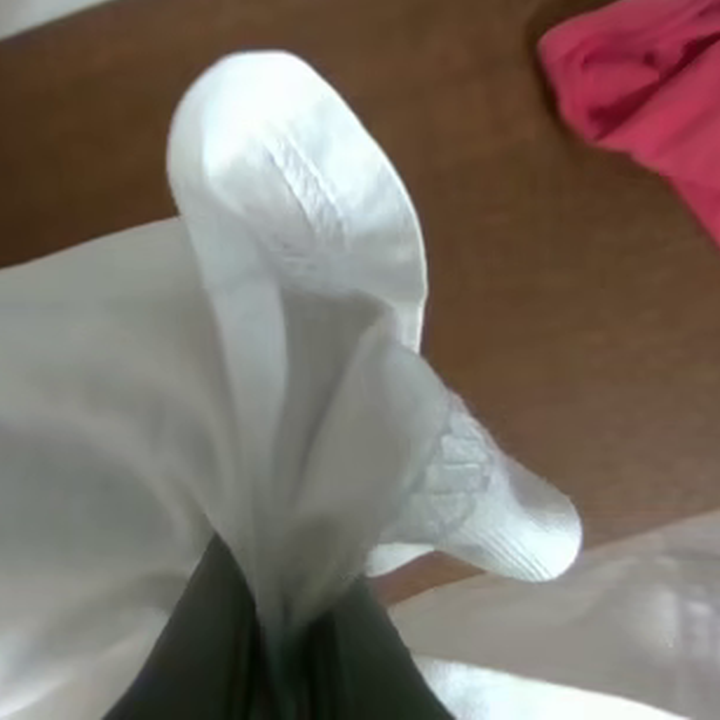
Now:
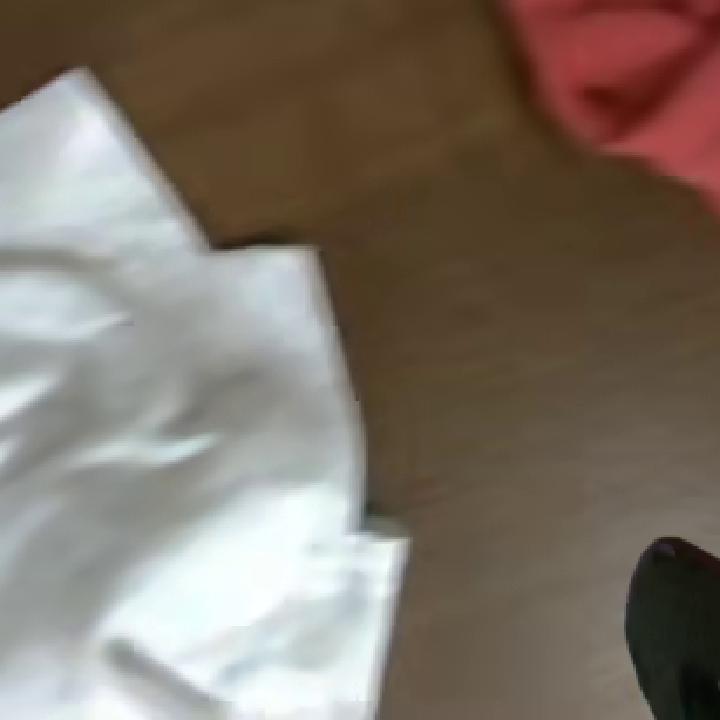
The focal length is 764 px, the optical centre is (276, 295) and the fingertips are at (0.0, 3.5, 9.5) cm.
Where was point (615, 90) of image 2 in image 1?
[607, 109]
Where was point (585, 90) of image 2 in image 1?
[589, 109]
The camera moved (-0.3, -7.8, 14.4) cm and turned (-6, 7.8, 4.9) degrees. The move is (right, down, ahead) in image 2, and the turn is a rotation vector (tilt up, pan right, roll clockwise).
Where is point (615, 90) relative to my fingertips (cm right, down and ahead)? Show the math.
Same point in image 1: (607, 109)
Lens distortion: small
Corrected for the turn = (607, 109) rotated by (6, -7.8, -4.9) degrees = (478, 9)
Disparity in x = 478 - 615 = -137 px
Pixels from centre = 478 - 276 = 202 px
Depth = (focal length * move right - pixels from centre * move ahead) / disparity = (764 * (-0.3) - 202 * 14.4) / (-137) = (-229.2 - 2908.8) / (-137) = -3138 / (-137) = 22.9 cm
Right of the camera = (x - centre x) * depth / focal length = (615 - 276) * 22.9 / 764 = 10.2 cm
Down from the camera = (y - centre y) * depth / focal length = (90 - 295) * 22.9 / 764 = -6.1 cm
Offset = (right, down, depth) - fingertips = (10.2, -6.1, 22.9) - (0.0, 3.5, 9.5) = (10.2, -9.6, 13.4) cm
If I closed now, would that point be between the fingertips? no
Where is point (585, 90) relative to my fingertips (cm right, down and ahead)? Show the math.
Same point in image 1: (589, 109)
Lens distortion: small
Corrected for the turn = (589, 109) rotated by (6, -7.8, -4.9) degrees = (461, 10)
Disparity in x = 461 - 585 = -124 px
Pixels from centre = 461 - 276 = 185 px
Depth = (focal length * move right - pixels from centre * move ahead) / disparity = (764 * (-0.3) - 185 * 14.4) / (-124) = (-229.2 - 2664) / (-124) = -2893.2 / (-124) = 23.3 cm
Right of the camera = (x - centre x) * depth / focal length = (585 - 276) * 23.3 / 764 = 9.4 cm
Down from the camera = (y - centre y) * depth / focal length = (90 - 295) * 23.3 / 764 = -6.3 cm
Offset = (right, down, depth) - fingertips = (9.4, -6.3, 23.3) - (0.0, 3.5, 9.5) = (9.4, -9.8, 13.8) cm
If I closed now, would that point be between the fingertips? no
